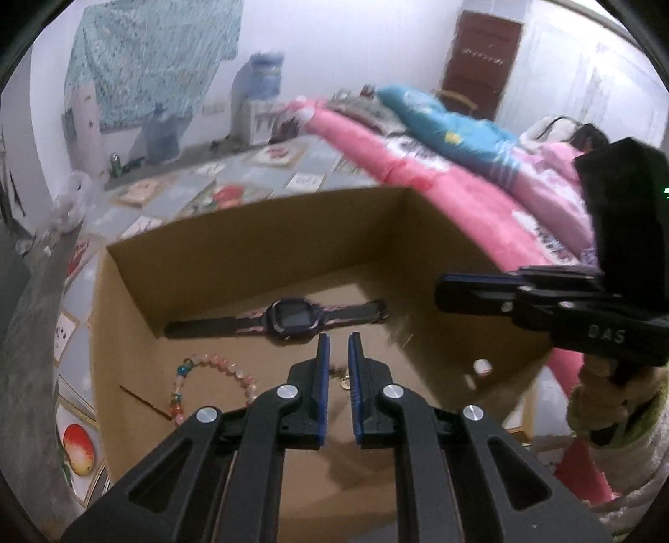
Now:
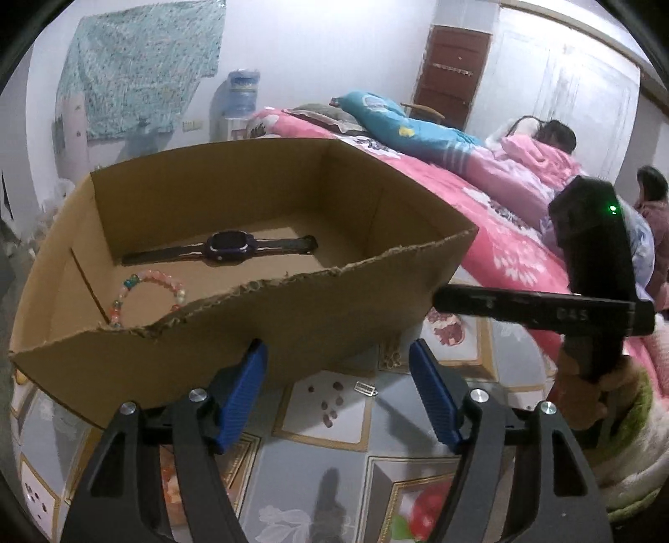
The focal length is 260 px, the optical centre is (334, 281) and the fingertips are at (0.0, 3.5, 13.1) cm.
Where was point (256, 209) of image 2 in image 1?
[315, 264]
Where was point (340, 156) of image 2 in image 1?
[415, 207]
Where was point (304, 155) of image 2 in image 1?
[376, 207]
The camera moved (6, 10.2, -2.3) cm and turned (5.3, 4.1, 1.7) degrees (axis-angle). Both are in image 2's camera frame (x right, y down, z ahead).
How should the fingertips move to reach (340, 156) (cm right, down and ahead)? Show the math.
In image 1: (415, 207)
Lens distortion: too large to triangulate
Estimated depth ≈ 29.5 cm
Right of the camera ≈ 0.8 cm
Down from the camera ≈ -15.5 cm
From the fingertips = (right, down, depth) - fingertips = (0.8, -15.5, 29.5) - (0.0, 3.5, 13.1) = (0.8, -19.0, 16.4) cm
Is that point where the fingertips would close? no
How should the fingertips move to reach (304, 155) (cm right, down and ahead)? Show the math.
In image 1: (376, 207)
Lens distortion: too large to triangulate
Estimated depth ≈ 29.6 cm
Right of the camera ≈ -3.7 cm
Down from the camera ≈ -15.8 cm
From the fingertips = (right, down, depth) - fingertips = (-3.7, -15.8, 29.6) - (0.0, 3.5, 13.1) = (-3.7, -19.3, 16.5) cm
Is that point where the fingertips would close? no
